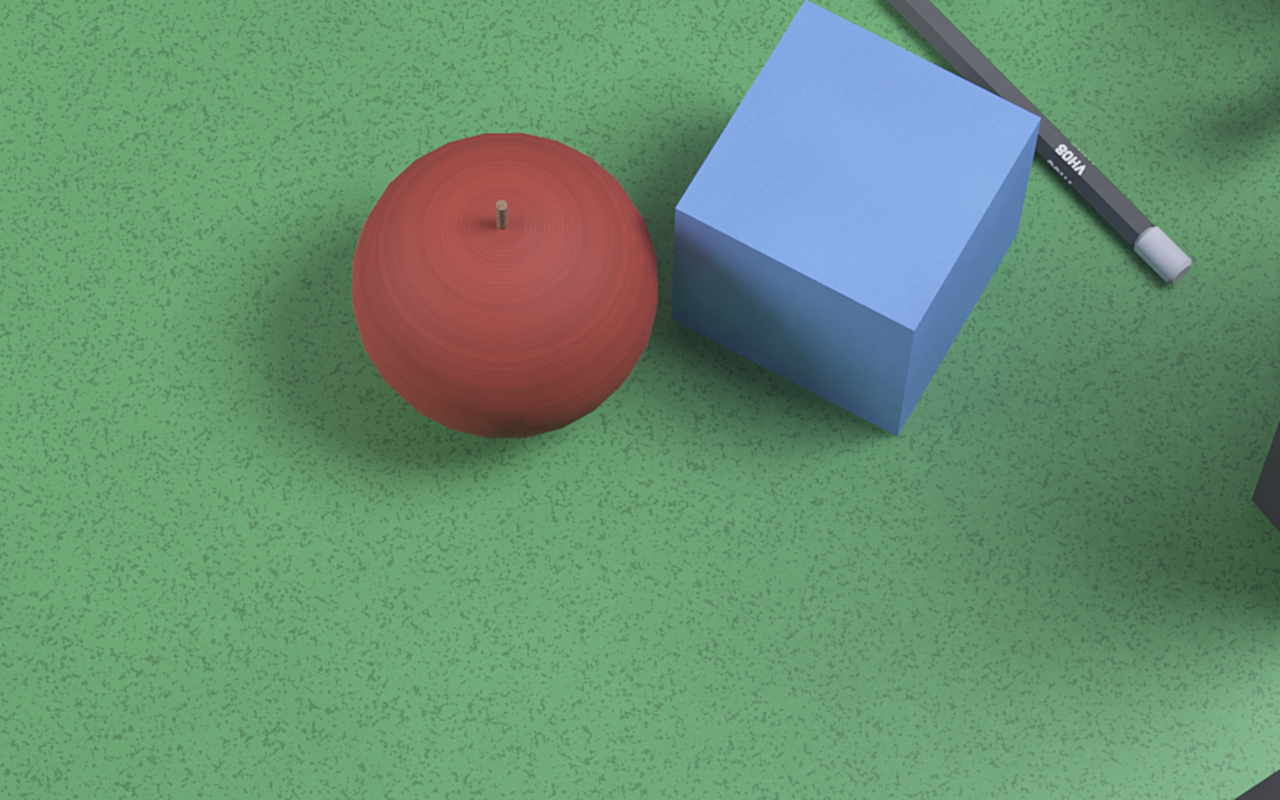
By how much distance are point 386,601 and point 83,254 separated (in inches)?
4.53

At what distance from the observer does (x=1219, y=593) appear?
1.04 metres

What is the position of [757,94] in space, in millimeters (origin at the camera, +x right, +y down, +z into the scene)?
(27, -69, 1021)

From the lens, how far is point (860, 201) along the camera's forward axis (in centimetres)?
101.1

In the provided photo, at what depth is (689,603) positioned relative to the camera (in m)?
1.04

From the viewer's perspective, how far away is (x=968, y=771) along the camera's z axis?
1.02m

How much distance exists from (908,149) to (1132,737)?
0.14 meters

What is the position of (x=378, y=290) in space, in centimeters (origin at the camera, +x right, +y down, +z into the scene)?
(-5.9, -2.5, 101.2)

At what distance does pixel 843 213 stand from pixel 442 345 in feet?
0.31

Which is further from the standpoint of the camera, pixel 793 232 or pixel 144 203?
pixel 144 203

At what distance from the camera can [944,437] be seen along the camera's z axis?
1055 millimetres

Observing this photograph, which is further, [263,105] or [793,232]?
[263,105]

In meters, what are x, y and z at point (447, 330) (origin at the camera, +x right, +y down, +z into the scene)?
(-0.043, -0.015, 1.003)

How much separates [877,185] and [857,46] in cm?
3.5

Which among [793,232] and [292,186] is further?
[292,186]

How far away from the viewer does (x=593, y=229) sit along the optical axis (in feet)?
3.31

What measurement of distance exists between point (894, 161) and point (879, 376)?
51 mm

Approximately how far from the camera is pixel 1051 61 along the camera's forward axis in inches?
43.06

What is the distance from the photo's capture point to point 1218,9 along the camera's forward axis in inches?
43.30

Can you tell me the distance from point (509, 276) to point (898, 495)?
113 mm

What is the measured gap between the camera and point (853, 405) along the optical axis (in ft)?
3.45
